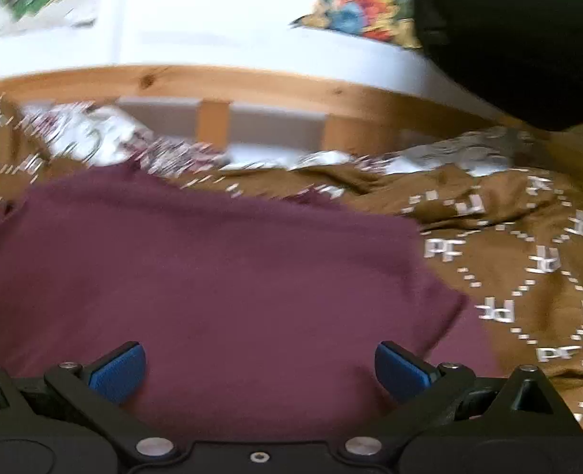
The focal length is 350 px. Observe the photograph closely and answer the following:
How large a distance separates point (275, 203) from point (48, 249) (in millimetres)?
204

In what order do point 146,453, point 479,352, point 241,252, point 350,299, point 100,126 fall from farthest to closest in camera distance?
1. point 100,126
2. point 241,252
3. point 350,299
4. point 479,352
5. point 146,453

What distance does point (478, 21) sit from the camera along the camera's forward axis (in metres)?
0.25

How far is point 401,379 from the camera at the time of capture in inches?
4.36

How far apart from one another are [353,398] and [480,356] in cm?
8.1

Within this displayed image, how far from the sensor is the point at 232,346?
0.688ft

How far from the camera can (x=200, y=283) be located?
252mm

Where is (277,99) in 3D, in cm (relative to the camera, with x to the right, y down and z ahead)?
(-1.8, -20.2, 49.8)

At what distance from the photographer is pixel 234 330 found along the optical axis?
0.22 meters

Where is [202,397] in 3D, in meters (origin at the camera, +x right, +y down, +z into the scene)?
(-0.047, 0.087, 0.175)

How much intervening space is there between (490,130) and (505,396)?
45.9 cm

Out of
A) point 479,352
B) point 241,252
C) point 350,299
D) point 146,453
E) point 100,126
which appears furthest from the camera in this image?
point 100,126

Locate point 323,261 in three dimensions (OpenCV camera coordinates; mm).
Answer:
(25, 19, 282)

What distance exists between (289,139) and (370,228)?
30.3 cm

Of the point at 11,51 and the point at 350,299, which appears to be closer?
the point at 350,299

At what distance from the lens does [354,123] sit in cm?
51.5

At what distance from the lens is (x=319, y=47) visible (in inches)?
20.85

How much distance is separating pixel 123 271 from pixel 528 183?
0.37 m

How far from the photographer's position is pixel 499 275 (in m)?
0.27

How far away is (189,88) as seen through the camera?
485mm

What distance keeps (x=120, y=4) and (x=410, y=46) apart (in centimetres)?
50.5

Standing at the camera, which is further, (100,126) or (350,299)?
(100,126)

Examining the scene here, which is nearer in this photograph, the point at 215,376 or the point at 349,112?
the point at 215,376
